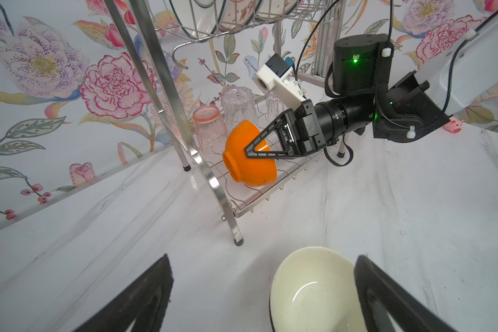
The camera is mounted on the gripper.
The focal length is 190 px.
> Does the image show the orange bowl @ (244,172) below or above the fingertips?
above
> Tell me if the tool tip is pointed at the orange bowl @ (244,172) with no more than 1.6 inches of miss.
no
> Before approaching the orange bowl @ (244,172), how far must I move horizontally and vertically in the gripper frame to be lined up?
left by 1.0 inches, down by 2.1 inches
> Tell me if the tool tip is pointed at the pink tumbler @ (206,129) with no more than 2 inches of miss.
no
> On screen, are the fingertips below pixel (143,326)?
no
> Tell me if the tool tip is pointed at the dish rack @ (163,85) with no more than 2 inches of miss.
no
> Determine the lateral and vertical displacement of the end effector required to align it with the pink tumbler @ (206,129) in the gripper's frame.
left by 4.3 inches, down by 1.1 inches
